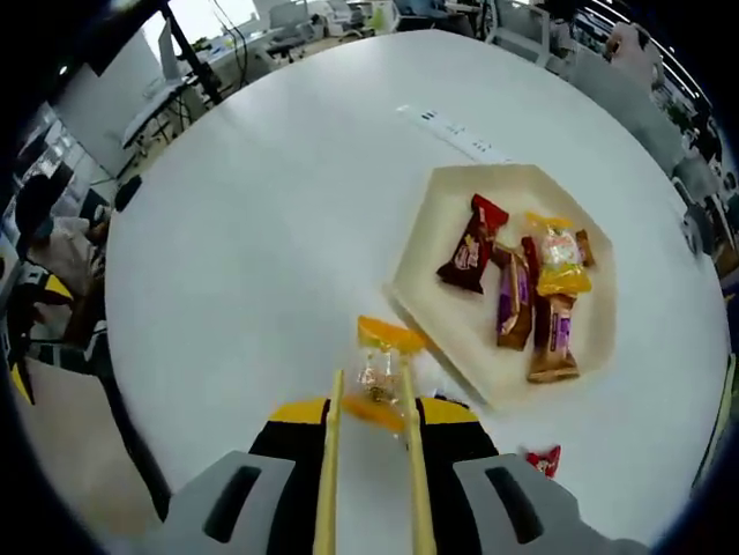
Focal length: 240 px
pixel (383, 158) / pixel (209, 415) distance (centimetres) = 31.6
which nearer pixel (383, 158) vs pixel (428, 246) = pixel (428, 246)
viewer distance to pixel (209, 415) (centimetres) = 16.8
pixel (306, 272) z distance from camera (centimetres) = 20.3
point-to-point distance pixel (428, 246)–pixel (206, 441) (centimetres) = 27.7
estimated depth of pixel (224, 349) (centimetres) = 18.7
depth reading for pixel (206, 441) (centimetres) = 15.9
